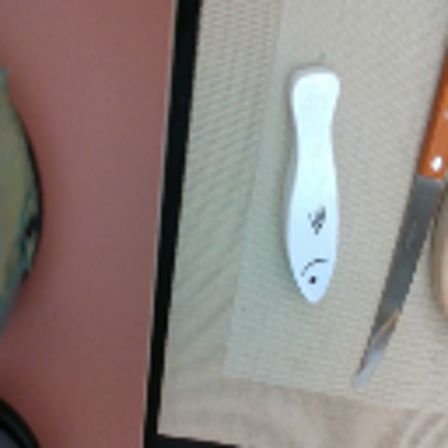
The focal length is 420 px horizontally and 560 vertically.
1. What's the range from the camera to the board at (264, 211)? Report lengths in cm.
Maybe 27.8 centimetres.
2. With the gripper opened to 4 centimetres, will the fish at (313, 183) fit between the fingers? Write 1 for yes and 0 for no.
1
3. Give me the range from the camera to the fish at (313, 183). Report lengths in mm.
Its depth is about 262 millimetres.
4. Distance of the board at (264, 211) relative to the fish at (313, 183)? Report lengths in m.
Somewhere around 0.035 metres.
